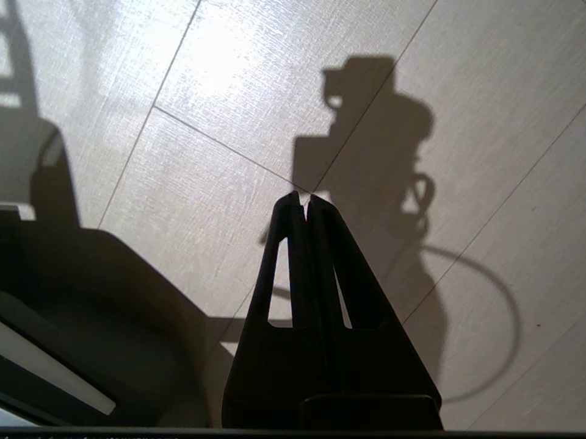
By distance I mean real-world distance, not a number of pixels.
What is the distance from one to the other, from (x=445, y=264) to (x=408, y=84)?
0.22 metres

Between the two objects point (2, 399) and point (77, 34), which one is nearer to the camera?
point (2, 399)

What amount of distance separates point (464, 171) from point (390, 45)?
0.529ft

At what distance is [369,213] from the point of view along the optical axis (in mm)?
464

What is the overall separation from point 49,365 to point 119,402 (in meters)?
0.06

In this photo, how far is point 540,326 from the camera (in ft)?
1.78

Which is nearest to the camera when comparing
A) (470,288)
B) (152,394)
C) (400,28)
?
(152,394)

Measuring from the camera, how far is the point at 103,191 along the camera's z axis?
0.44 m

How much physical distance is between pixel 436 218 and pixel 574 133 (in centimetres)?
16.9

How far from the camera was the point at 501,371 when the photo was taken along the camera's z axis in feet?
1.87

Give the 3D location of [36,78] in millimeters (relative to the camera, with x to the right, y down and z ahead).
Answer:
(-263, -144, 390)

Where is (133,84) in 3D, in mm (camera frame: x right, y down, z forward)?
(-165, -139, 399)

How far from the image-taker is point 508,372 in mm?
573

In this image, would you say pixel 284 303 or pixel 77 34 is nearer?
pixel 77 34

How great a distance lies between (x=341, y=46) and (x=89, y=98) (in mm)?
264

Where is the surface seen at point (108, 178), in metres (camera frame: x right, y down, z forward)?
(-0.208, -0.046, 0.435)

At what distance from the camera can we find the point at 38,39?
37.6cm

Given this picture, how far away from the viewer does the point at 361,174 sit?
1.462 feet

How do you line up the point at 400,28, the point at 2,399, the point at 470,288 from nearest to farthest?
the point at 2,399 → the point at 400,28 → the point at 470,288

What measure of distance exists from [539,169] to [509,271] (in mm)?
132

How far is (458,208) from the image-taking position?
0.47 meters

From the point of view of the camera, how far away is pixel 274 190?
0.45 meters

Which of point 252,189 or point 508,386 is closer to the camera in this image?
point 252,189
